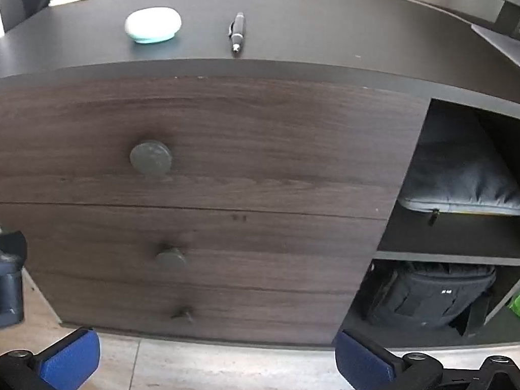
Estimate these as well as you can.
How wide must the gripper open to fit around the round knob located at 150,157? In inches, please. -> It's about 2 in across.
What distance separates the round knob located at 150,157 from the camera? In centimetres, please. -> 38 cm or so.
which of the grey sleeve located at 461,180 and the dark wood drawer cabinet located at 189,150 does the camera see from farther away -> The grey sleeve, by depth.
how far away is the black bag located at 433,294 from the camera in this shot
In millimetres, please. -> The camera is 598 mm from the black bag located at 433,294.
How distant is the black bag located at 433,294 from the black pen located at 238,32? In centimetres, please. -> Around 54 cm.
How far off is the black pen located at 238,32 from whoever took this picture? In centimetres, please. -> It's about 34 cm away.
